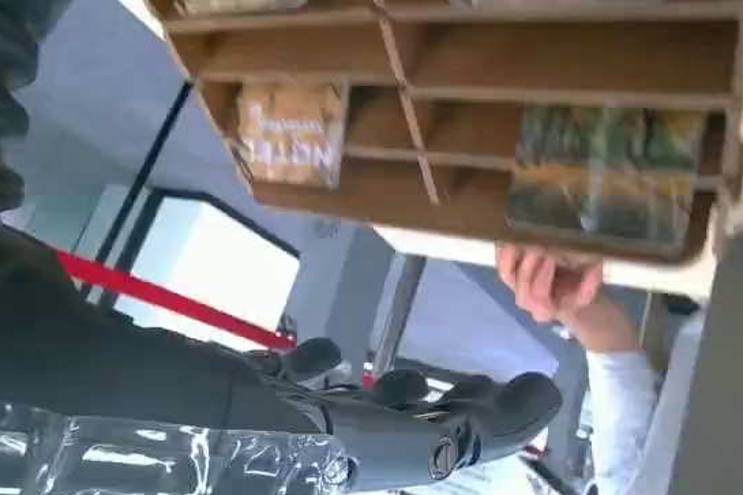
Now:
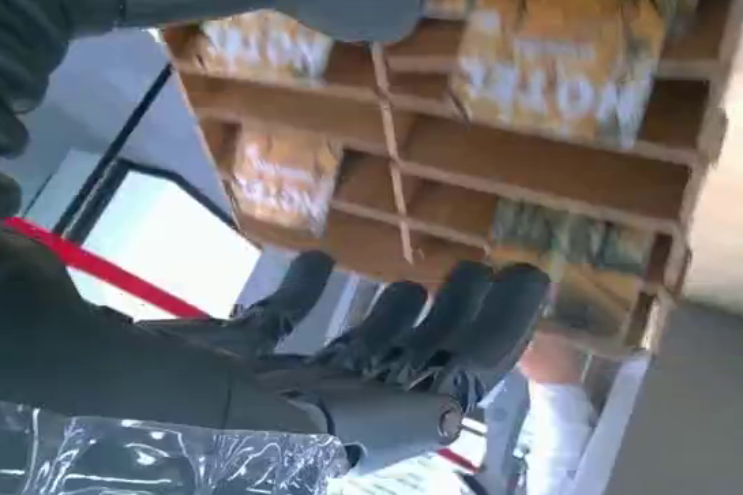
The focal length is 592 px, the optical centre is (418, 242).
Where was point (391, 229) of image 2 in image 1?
[411, 169]
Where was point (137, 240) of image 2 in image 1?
[182, 266]
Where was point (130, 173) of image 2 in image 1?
[165, 200]
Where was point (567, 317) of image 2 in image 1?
[614, 228]
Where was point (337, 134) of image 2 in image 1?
[340, 71]
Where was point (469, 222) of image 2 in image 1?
[493, 146]
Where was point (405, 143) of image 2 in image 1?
[413, 66]
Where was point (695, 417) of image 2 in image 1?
out of view
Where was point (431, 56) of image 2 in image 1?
out of view
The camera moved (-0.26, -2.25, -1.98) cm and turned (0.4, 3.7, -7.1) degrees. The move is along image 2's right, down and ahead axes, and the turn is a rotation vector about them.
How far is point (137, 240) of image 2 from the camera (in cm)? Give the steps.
Match in image 1: (182, 266)
Lens distortion: small
Corrected for the turn = (182, 266) rotated by (-0.4, -3.7, 7.1) degrees = (135, 238)
Disparity in x = 135 - 137 = -2 px, too small to triangulate
Depth by eye ~ 354.6 cm
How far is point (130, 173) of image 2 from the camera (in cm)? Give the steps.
Match in image 1: (165, 200)
Lens distortion: small
Corrected for the turn = (165, 200) rotated by (-0.4, -3.7, 7.1) degrees = (126, 169)
Disparity in x = 126 - 130 = -4 px, too small to triangulate
Depth by eye ~ 353.0 cm
